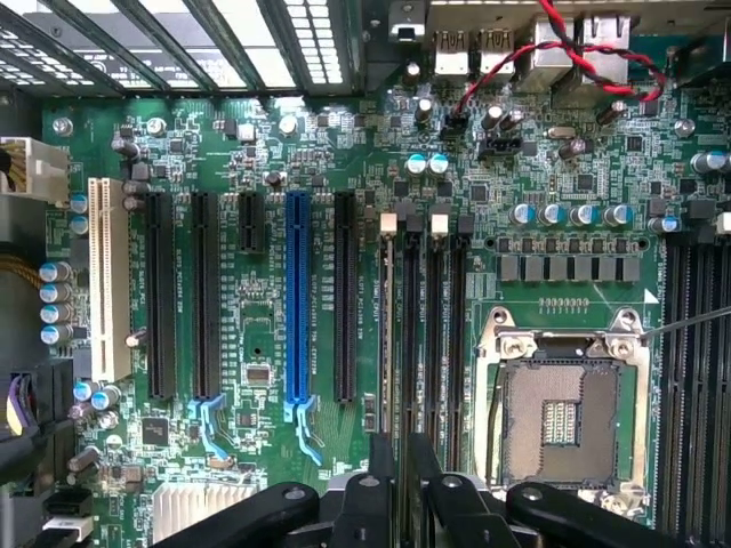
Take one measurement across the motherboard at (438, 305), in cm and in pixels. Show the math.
Physical size: about 27.2 cm
Edges: (61, 321), (672, 296)
Size in the image = sqrt((672 - 61)^2 + (321 - 296)^2) = 612 px
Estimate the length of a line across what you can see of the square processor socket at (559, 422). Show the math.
Physical size: about 4.9 cm
Edges: (504, 420), (614, 424)
Size in the image = sqrt((614 - 504)^2 + (424 - 420)^2) = 110 px
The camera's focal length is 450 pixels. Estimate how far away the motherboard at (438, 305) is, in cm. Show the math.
Distance from the camera = focal length * physical size / size in the image = 450 * 27.2 / 612 = 20.0 cm
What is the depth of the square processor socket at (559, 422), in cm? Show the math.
Distance from the camera = focal length * physical size / size in the image = 450 * 4.9 / 110 = 20.0 cm
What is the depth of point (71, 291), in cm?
20.0
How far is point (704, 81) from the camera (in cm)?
18.6
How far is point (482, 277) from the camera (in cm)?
19.7
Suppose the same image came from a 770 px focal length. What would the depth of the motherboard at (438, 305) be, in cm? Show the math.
Distance from the camera = focal length * physical size / size in the image = 770 * 27.2 / 612 = 34.2 cm
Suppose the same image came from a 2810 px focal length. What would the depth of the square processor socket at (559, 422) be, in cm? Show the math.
Distance from the camera = focal length * physical size / size in the image = 2810 * 4.9 / 110 = 125.2 cm
